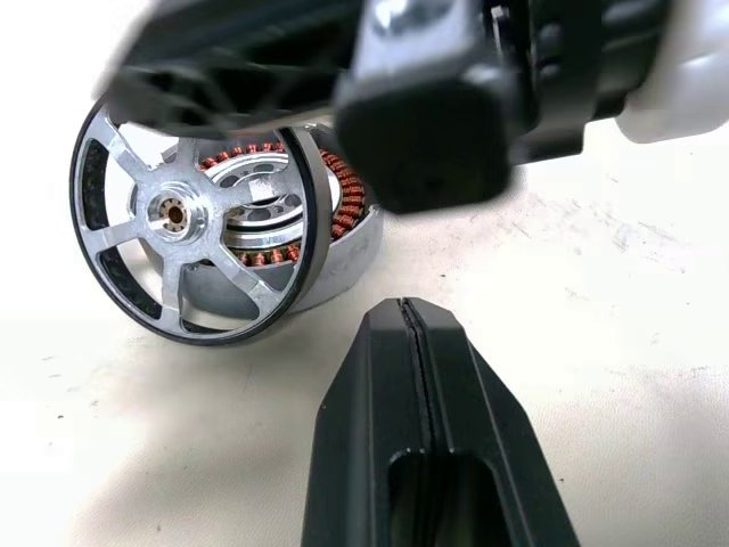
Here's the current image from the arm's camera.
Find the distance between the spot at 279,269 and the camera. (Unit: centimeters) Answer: Somewhere near 13.6cm.
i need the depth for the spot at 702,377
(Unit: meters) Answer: Somewhere near 0.145m.
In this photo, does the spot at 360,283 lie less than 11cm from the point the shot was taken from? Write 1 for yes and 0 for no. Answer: 0
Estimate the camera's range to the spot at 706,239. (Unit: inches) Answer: Around 7.3in.
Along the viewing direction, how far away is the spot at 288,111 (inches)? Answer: Looks like 3.0in.
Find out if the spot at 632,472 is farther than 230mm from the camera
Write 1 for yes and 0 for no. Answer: 0
